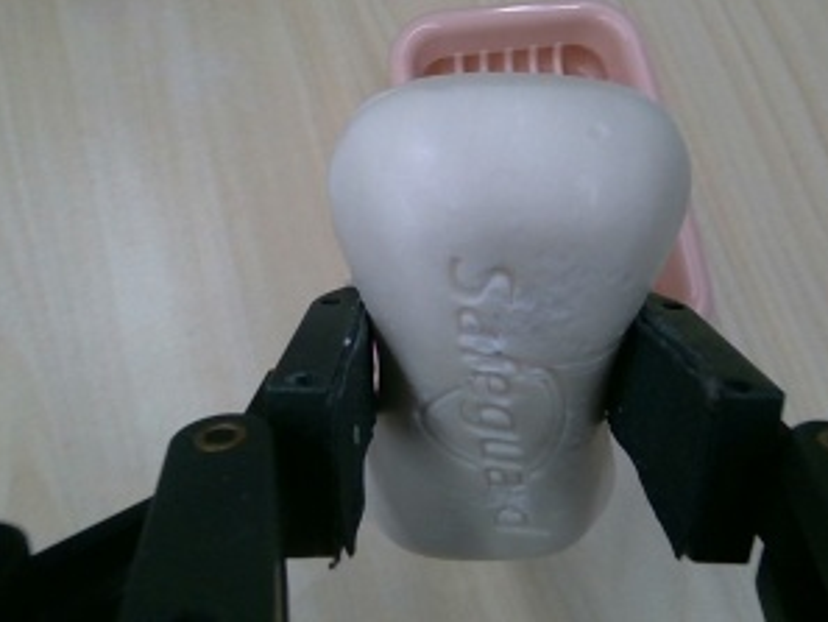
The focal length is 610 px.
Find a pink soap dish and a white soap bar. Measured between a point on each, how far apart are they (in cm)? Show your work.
Pink soap dish: at (567, 37), depth ≈ 20.2 cm
White soap bar: at (511, 177), depth ≈ 7.2 cm
Difference in the image plane ≈ 7.9 cm
Depth difference = 20.2 - 7.2 = 13.0 cm
Straight-line distance = sqrt(difference in the image plane^2 + depth difference^2) = sqrt(7.9^2 + 13.0^2) = 15.2 cm
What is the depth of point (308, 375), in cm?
7.1
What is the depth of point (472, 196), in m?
0.072
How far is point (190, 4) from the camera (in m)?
0.234
